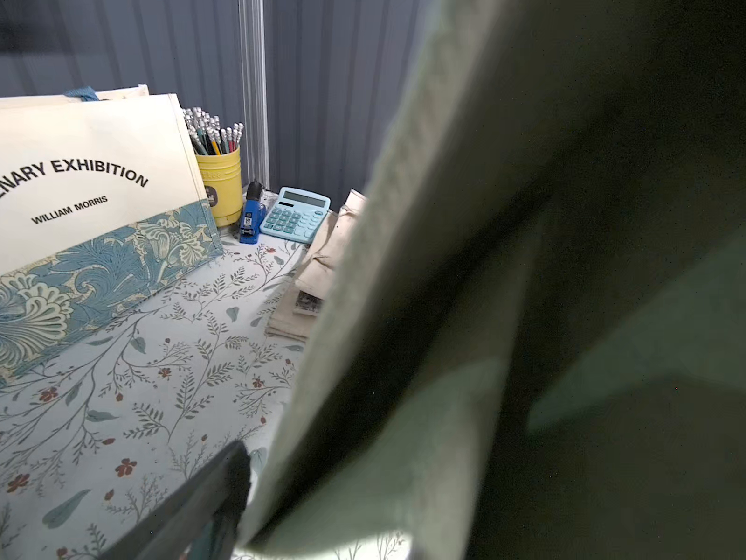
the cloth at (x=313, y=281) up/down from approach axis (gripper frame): down 13.8 cm
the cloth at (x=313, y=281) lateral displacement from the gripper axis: left 13.0 cm
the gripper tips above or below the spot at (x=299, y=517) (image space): above
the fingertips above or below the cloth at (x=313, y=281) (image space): below
